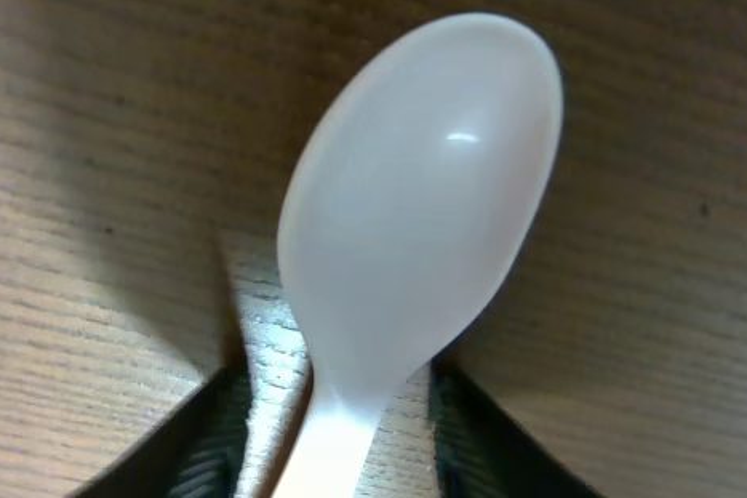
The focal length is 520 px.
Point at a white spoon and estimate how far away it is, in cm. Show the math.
Position in the image: (424, 240)
Opposite edges: (284, 206), (489, 304)
Apparent size = sqrt((489 - 284)**2 + (304 - 206)**2) = 227 px
Physical size ~ 3.3 cm
Distance = focal length * physical size / apparent size = 520 * 3.3 / 227 = 7.6 cm
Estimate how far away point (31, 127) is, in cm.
7.2
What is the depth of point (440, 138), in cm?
6.3
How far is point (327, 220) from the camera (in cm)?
6.9
